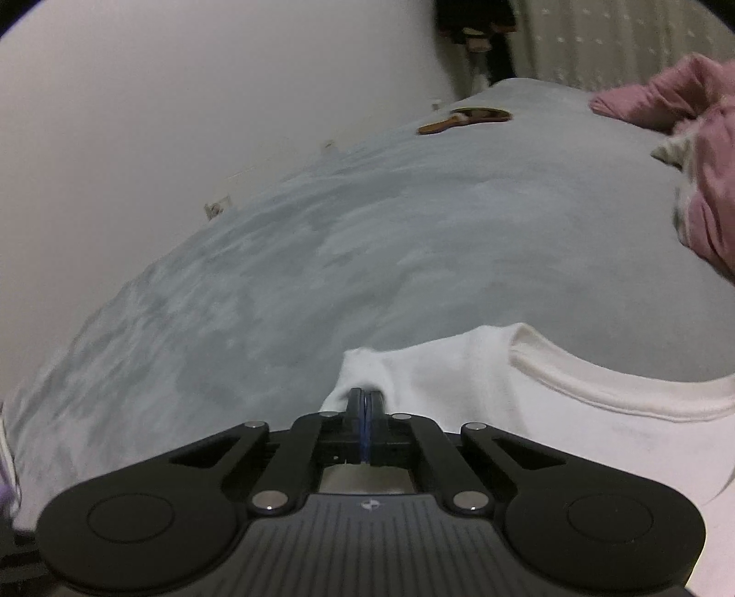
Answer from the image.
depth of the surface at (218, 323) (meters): 0.222
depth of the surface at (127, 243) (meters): 0.771
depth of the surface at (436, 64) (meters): 1.607
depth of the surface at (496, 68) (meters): 1.591
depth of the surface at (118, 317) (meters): 0.256
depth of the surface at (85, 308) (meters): 0.707
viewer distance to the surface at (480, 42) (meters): 1.402
